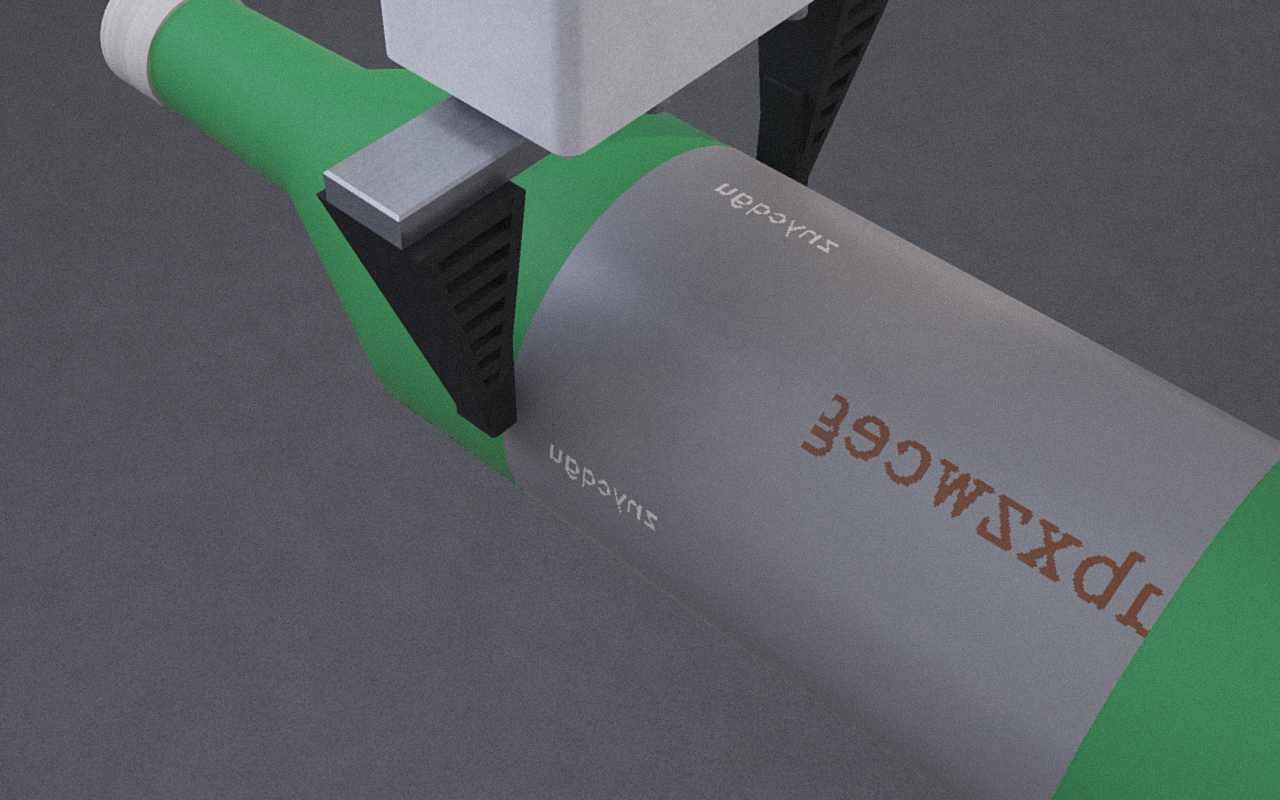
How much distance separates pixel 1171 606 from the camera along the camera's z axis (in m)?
0.212

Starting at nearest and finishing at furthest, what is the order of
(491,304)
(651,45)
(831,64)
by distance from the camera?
1. (651,45)
2. (491,304)
3. (831,64)

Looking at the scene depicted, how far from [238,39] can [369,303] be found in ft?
0.280

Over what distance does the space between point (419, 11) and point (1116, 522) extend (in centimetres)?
12.1

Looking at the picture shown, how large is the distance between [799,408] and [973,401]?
0.086ft

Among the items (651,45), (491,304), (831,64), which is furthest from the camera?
(831,64)

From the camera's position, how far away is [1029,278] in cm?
202.0

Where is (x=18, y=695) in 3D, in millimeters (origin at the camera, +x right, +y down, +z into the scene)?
(-623, 296, 1557)

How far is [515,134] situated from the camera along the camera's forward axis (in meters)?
0.222

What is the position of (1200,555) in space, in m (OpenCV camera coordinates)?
(0.077, 0.021, 0.214)

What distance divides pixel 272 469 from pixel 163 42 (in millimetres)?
1471

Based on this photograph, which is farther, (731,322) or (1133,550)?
(731,322)

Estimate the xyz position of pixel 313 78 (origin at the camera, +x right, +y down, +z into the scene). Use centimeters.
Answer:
(-6.8, -6.7, 32.2)

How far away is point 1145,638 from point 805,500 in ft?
0.174

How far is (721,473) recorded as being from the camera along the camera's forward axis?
9.60 inches

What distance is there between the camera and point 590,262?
0.259m

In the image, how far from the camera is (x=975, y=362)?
0.237m

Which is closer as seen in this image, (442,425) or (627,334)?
(627,334)

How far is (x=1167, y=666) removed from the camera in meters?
0.210

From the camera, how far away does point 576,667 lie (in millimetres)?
1594

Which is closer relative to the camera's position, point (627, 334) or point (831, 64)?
point (627, 334)

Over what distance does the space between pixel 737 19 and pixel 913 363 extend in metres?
0.058

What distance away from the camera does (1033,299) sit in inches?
78.43
